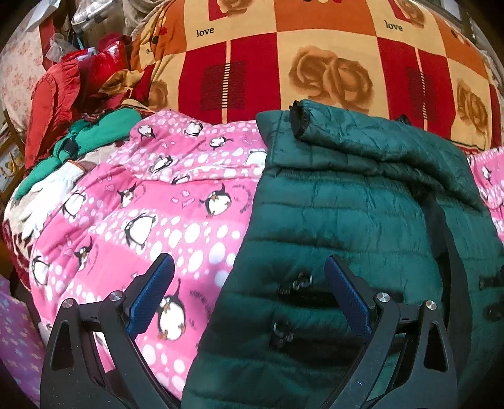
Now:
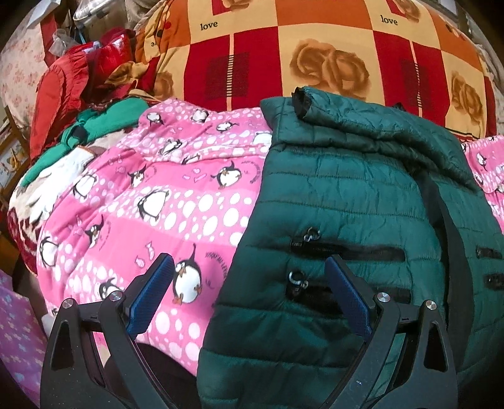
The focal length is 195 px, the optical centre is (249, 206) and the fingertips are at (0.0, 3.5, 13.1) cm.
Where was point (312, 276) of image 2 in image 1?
[300, 326]
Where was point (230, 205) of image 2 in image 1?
[217, 238]
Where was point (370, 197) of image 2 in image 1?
[372, 232]
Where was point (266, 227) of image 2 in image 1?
[253, 269]
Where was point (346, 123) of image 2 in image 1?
[348, 144]
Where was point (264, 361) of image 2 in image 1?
[245, 404]
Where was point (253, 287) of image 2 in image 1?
[235, 335]
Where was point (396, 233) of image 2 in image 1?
[396, 274]
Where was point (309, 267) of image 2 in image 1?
[296, 316]
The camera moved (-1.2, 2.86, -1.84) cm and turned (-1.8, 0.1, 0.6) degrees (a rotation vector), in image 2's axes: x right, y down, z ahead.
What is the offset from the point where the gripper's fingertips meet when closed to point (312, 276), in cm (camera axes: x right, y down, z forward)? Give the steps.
In image 1: (300, 326)
Lens distortion: too large to triangulate
Depth by eye ~ 13.9 cm
Right of the camera ~ 4.9 cm
Down from the camera ~ 5.5 cm
From the fingertips = (right, down, depth) - fingertips = (4.9, 5.5, 13.9) - (0.0, 3.5, 13.1) = (4.9, 2.0, 0.8) cm
Is that point where the fingertips would close? no
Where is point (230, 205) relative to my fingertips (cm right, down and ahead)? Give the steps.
In image 1: (217, 238)
Lens distortion: small
Without the rotation = (217, 238) rotated by (1.8, -0.1, -0.6) degrees = (217, 232)
Disparity in y = 232 - 205 = 27 px
Pixels from centre = 232 - 206 = 26 px
Depth = (focal length * move down - pixels from centre * move ahead) / disparity = (195 * 2.86 - 26 * (-1.84)) / 27 = (557.7 - (-47.84)) / 27 = 605.54 / 27 = 22.4 cm
Right of the camera = (x - centre x) * depth / focal length = (230 - 249) * 22.4 / 195 = -2.2 cm
Down from the camera = (y - centre y) * depth / focal length = (205 - 206) * 22.4 / 195 = -0.1 cm
From the fingertips = (right, down, depth) - fingertips = (-2.2, -0.1, 22.4) - (0.0, 3.5, 13.1) = (-2.2, -3.6, 9.3) cm
Is that point where the fingertips would close? no
